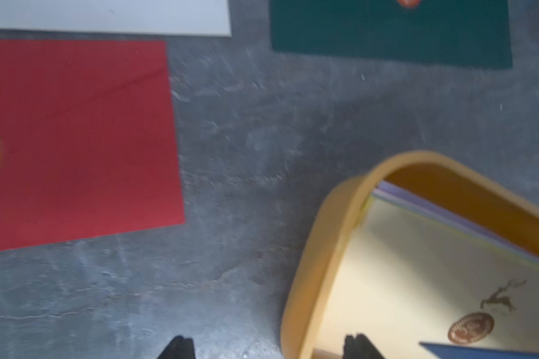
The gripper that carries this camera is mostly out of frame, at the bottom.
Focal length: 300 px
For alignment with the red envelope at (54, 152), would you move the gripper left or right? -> left
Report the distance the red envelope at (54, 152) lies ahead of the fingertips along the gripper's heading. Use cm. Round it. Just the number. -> 10
